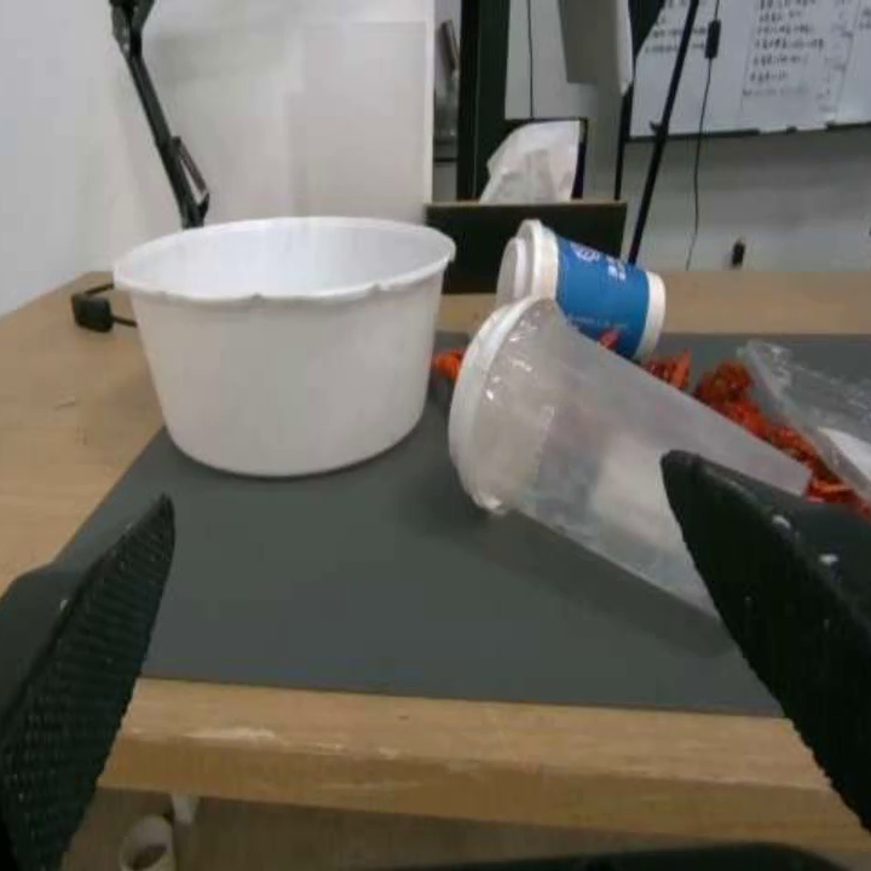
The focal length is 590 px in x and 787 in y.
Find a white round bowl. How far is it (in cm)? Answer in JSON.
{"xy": [293, 340], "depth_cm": 31.7}
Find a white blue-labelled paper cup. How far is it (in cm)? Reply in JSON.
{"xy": [589, 289], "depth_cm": 46.0}
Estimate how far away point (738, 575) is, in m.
0.10
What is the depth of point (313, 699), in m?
0.23
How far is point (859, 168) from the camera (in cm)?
242.4
